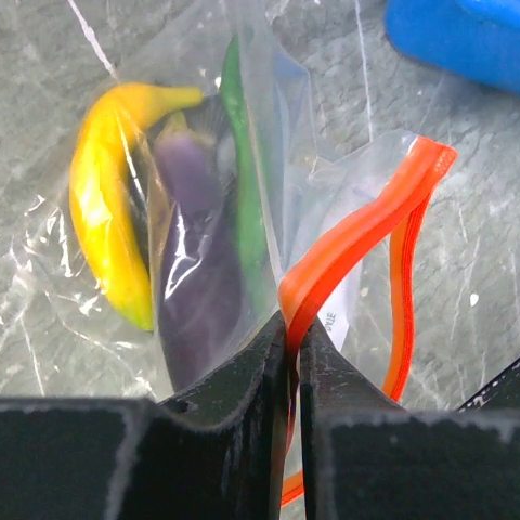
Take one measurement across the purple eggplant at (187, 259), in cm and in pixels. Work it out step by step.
Actual span ≈ 5.0 cm
Edges: (158, 261), (238, 256)
Span in the image = √((238 - 158)² + (261 - 256)²) = 80 px
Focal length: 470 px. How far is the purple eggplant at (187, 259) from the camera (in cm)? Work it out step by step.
Distance = focal length · actual span / span in the image = 470 · 5.0 / 80 = 29.4 cm
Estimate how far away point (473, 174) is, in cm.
40.5
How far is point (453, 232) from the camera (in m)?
0.398
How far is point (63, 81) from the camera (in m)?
0.294
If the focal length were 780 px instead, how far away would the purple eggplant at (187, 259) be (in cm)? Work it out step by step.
Distance = focal length · actual span / span in the image = 780 · 5.0 / 80 = 48.8 cm
